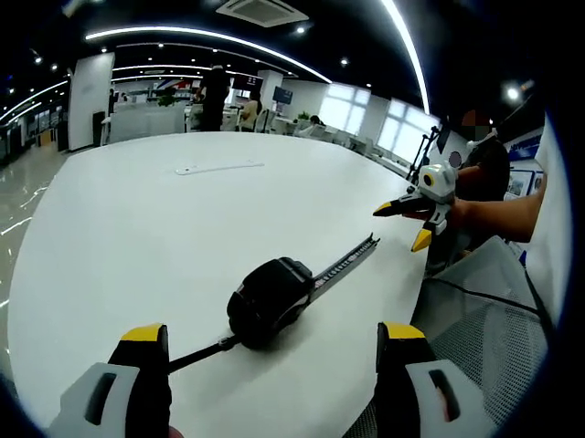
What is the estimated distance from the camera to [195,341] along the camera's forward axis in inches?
6.23

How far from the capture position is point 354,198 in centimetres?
53.4

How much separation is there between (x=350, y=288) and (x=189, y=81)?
658.9 cm

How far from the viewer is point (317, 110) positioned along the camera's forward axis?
568.9cm

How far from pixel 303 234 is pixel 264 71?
23.803 ft

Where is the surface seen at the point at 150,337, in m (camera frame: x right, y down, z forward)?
(-0.064, 0.052, 0.067)

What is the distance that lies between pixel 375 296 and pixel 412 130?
19.347 feet

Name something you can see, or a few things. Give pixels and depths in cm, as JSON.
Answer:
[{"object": "case", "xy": [271, 299], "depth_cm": 14.8}]

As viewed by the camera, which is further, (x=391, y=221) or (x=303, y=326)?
(x=391, y=221)

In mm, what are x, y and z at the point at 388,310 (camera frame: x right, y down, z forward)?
(156, 119, 236)

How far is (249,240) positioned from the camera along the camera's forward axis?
29.8 cm

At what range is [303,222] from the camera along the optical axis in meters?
0.370

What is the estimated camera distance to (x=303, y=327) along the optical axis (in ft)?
0.658

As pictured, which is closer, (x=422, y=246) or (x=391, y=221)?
(x=422, y=246)

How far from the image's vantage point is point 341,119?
5.284m

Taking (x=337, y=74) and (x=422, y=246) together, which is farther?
(x=337, y=74)

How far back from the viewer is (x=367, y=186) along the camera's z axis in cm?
67.1

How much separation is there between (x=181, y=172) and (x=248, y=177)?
18.0 cm
